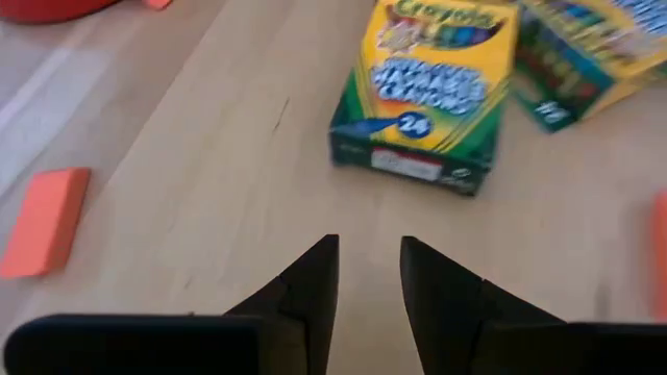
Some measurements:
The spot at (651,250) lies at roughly 14.4 cm from the camera.
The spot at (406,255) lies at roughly 9.5 cm from the camera.
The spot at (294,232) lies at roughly 15.9 cm from the camera.
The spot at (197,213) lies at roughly 16.6 cm from the camera.
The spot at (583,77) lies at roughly 16.1 cm from the camera.
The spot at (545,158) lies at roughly 16.7 cm from the camera.
